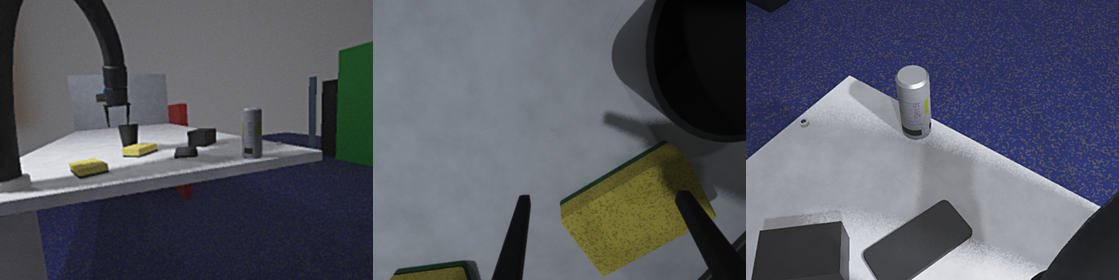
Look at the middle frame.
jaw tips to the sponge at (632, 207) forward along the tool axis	0.053 m
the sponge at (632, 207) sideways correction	0.039 m to the right
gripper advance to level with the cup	0.101 m
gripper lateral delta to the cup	0.074 m to the right
